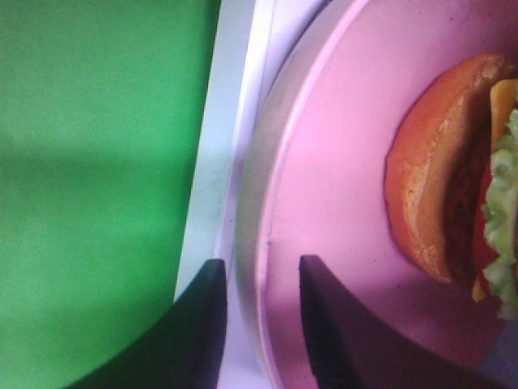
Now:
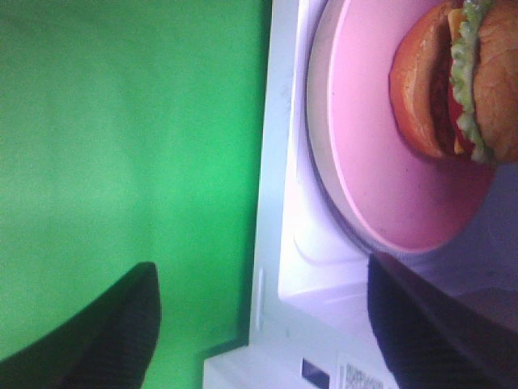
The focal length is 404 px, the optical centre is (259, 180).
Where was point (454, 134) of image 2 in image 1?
[475, 274]
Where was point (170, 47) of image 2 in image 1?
[34, 95]
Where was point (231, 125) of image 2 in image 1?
[141, 209]
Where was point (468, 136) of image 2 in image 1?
[497, 291]
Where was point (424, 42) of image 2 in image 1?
[446, 123]
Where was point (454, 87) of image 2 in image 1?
[487, 223]
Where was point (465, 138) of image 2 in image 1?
[493, 292]
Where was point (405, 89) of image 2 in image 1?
[407, 193]
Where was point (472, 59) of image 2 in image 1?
out of view
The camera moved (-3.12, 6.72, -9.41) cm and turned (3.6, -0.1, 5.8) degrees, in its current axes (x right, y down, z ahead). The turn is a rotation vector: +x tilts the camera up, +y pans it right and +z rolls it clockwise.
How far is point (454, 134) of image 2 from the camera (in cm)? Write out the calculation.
Match in image 1: (475, 274)
Lens distortion: small
Without the rotation = (475, 274) rotated by (-3.6, 0.1, -5.8) degrees = (489, 278)
Parallax in y = 278 - 134 = 144 px
Pixels from centre = 278 - 180 = 98 px
Depth = (focal length * move down - pixels from centre * move ahead) / parallax = (404 * 6.72 - 98 * (-9.41)) / 144 = (2714.88 - (-922.18)) / 144 = 3637.06 / 144 = 25.3 cm
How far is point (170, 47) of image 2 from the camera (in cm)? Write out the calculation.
Match in image 1: (34, 95)
Lens distortion: small
Without the rotation = (34, 95) rotated by (-3.6, 0.1, -5.8) degrees = (31, 144)
Parallax in x = 31 - 170 = -139 px
Pixels from centre = 31 - 259 = -228 px
Depth = (focal length * move right - pixels from centre * move ahead) / parallax = (404 * (-3.12) - (-228) * (-9.41)) / (-139) = (-1260.48 - 2145.48) / (-139) = -3405.96 / (-139) = 24.5 cm
